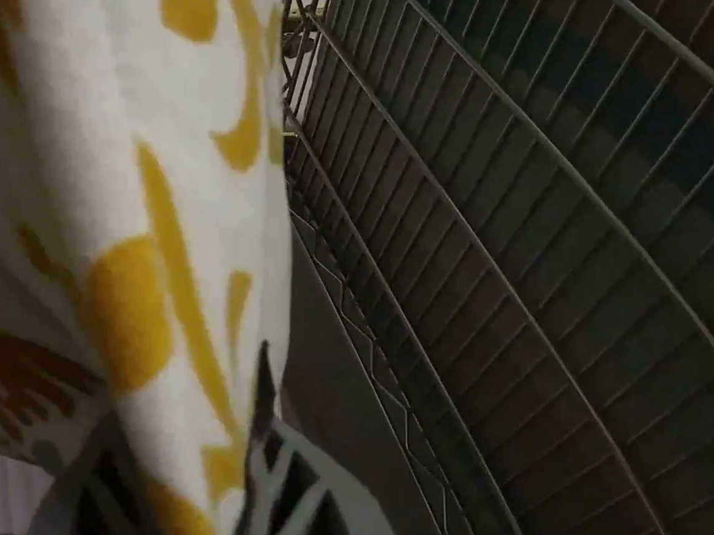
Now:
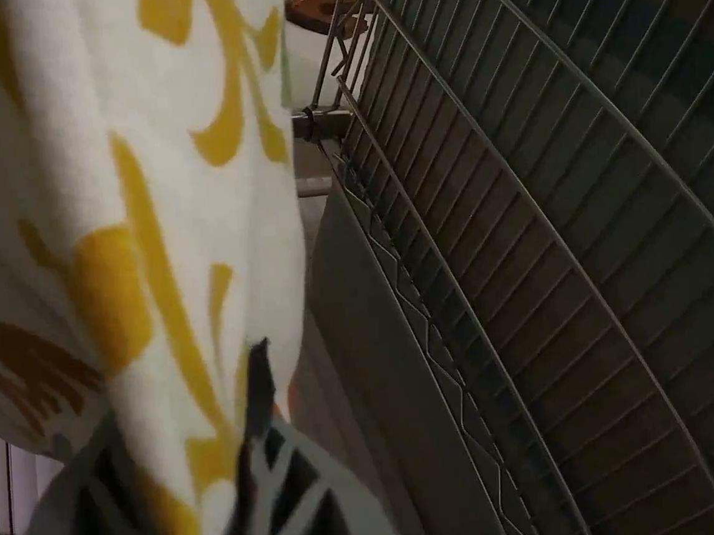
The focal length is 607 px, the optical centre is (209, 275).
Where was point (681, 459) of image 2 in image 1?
[619, 484]
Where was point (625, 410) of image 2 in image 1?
[564, 436]
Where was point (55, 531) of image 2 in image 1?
on the gripper
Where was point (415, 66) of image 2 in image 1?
[356, 95]
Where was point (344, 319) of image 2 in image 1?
[293, 340]
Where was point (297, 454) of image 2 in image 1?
on the gripper
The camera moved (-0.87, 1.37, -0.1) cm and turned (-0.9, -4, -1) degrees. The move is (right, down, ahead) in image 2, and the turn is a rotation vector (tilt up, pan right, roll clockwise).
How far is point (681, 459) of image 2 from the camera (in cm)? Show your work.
Same point in image 1: (619, 484)
Lens distortion: too large to triangulate
Depth by eye ≈ 26.0 cm
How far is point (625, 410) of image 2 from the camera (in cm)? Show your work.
Same point in image 1: (564, 436)
Lens distortion: too large to triangulate
Depth by eye ≈ 29.2 cm
